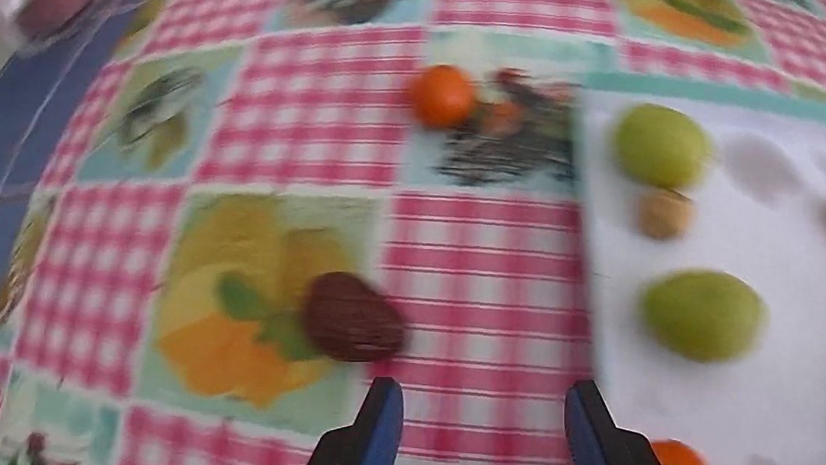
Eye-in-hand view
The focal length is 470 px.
Q: On a slide of this picture viewed from its printed side, which way from the green fruit at (707, 315) is the dark wrinkled fruit at (349, 319), right or left? Answer in JSON.
A: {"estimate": "left"}
Q: After rotating the image a quarter turn to the left, would the dark wrinkled fruit at (349, 319) sit above or below the green fruit at (707, 315)? Answer in JSON.
A: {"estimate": "below"}
Q: Which side of the image is free of the white tray at (775, 420), left or right? Answer in JSON.
A: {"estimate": "left"}
